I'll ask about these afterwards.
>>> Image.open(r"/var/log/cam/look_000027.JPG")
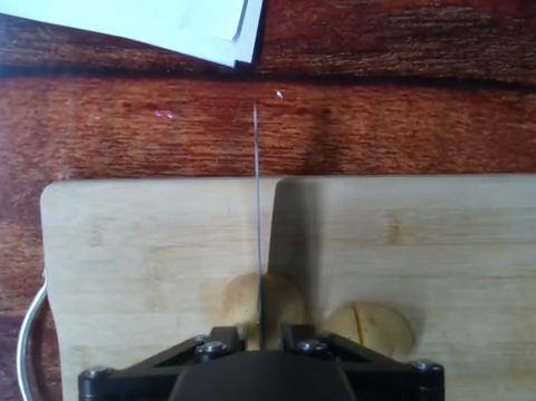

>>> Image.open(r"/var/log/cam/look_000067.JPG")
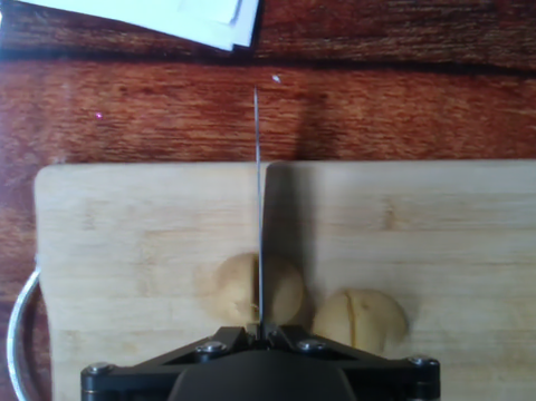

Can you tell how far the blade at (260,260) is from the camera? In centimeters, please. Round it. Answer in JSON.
{"result_cm": 28}
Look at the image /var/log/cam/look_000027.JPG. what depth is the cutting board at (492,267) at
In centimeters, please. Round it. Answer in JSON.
{"result_cm": 29}
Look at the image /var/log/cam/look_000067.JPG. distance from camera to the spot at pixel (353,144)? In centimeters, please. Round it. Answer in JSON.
{"result_cm": 30}
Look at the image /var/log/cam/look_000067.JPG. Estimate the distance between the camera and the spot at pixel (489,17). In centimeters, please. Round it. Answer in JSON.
{"result_cm": 29}
